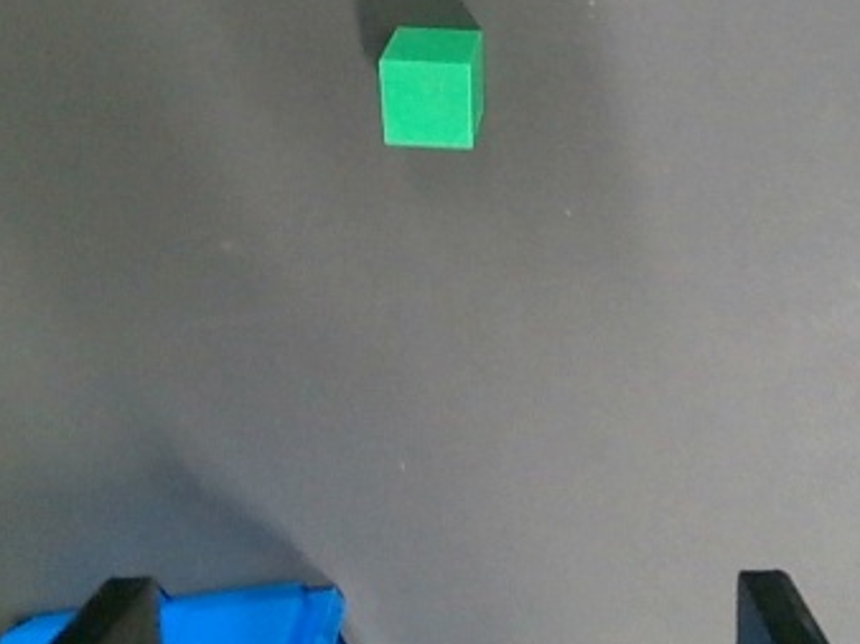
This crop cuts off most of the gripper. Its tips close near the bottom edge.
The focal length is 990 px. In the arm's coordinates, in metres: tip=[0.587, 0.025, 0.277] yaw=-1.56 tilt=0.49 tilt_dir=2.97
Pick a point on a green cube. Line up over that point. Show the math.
Green cube: at (431, 70)
Where the gripper would land: (549, 46)
Gap right in the picture ≈ -0.043 m
Gap up in the picture ≈ 0.002 m
Picture right, in the arm's axes = (cos(yaw), sin(yaw)) = (cos(-1.56), sin(-1.56)) = (0.011, -1.000)
Picture up, in the arm's axes = (-sin(yaw), cos(yaw)) = (1.000, 0.011)
Move = gap right * picture right + gap up * picture up = -0.043 * (0.011, -1.000) + 0.002 * (1.000, 0.011) = (0.002, 0.043) m
New position = tip + move = (0.587, 0.025) + (0.002, 0.043) = (0.589, 0.068) m
Distance to move = sqrt(0.002^2 + 0.043^2) = 0.043 m
Already lined up (within 0.02 m)? 0.043 >= 0.02, so no
